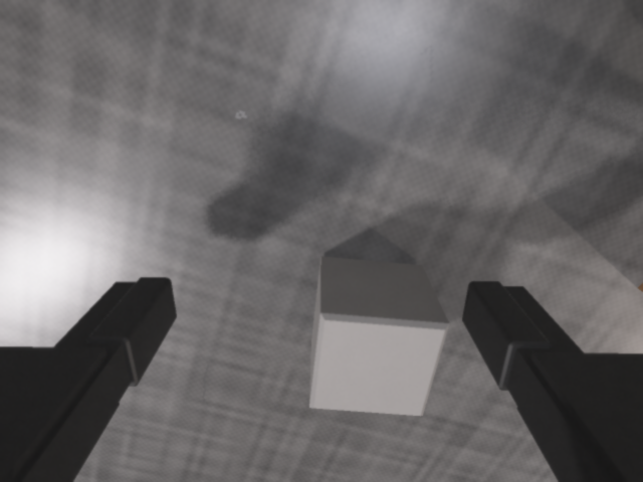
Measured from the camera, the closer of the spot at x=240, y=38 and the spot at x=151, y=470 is the spot at x=240, y=38.
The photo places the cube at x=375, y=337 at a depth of 10.4 cm.
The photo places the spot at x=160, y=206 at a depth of 12.4 cm.
